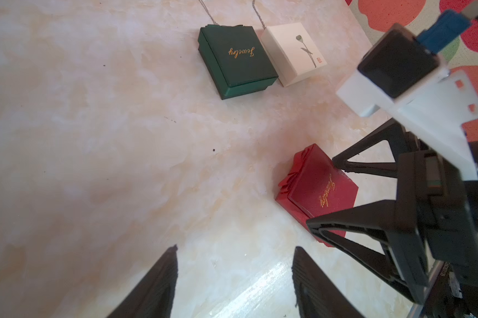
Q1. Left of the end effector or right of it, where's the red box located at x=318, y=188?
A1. Right

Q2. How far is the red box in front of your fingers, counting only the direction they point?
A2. Around 4.4 in

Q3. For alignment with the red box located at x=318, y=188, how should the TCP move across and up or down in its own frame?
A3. Right by 3.8 in, down by 1.9 in

